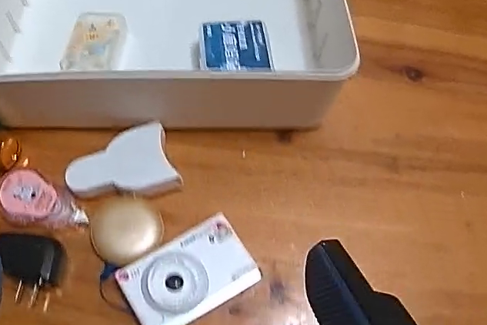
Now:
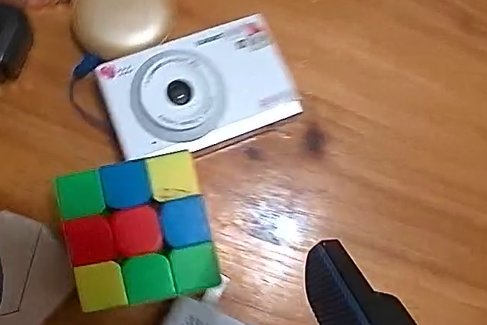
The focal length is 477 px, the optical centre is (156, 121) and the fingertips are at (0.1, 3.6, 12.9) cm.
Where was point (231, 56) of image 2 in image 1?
[206, 249]
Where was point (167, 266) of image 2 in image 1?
out of view
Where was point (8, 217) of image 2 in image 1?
out of view
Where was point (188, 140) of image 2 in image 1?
[185, 313]
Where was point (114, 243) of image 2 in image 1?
out of view
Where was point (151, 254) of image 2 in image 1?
out of view
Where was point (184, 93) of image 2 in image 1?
[177, 282]
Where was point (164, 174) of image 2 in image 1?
out of view
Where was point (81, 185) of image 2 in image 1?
out of view
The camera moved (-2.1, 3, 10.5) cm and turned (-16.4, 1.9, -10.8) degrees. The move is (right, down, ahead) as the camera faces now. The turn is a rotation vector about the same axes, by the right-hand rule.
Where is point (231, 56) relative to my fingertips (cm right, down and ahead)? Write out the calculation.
Match in image 1: (206, 249)
Lens distortion: too large to triangulate
Depth by eye ≈ 22.7 cm
Right of the camera = (x - centre x) · depth / focal length = (231 - 156) · 22.7 / 477 = 3.6 cm
Down from the camera = (y - centre y) · depth / focal length = (56 - 121) · 22.7 / 477 = -3.1 cm
Offset = (right, down, depth) - fingertips = (3.6, -3.1, 22.7) - (0.1, 3.6, 12.9) = (3.5, -6.7, 9.8) cm
Between the fingers? no
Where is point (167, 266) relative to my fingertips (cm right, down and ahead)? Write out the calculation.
Match in image 1: out of view, so can't triangulate
Depth by eye ≈ 16.9 cm
Right of the camera ≈ 0.4 cm
Down from the camera ≈ 5.3 cm
Offset = (right, down, depth) - fingertips = (0.4, 5.3, 16.9) - (0.1, 3.6, 12.9) = (0.3, 1.7, 4.0) cm
Between the fingers? no
